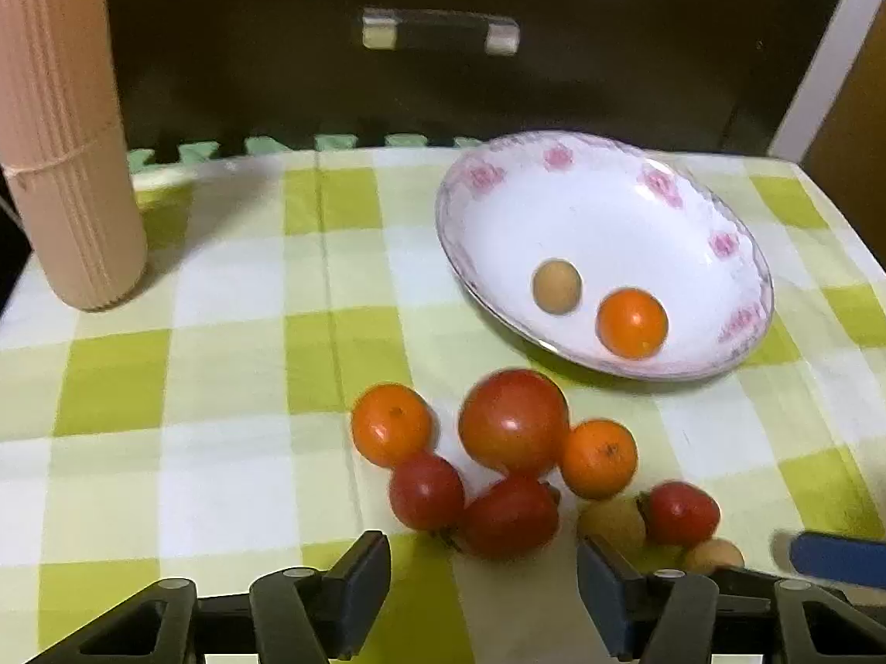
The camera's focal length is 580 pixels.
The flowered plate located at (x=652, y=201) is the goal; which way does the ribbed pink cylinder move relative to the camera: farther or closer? farther
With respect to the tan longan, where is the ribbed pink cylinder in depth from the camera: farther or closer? closer
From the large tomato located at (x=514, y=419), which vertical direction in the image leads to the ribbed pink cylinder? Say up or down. up
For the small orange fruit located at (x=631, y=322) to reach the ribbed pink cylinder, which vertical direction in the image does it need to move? up
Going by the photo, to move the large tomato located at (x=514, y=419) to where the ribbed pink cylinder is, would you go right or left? left
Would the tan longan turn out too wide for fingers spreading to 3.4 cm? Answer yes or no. no
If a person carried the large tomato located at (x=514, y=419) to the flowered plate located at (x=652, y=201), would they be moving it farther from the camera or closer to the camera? farther
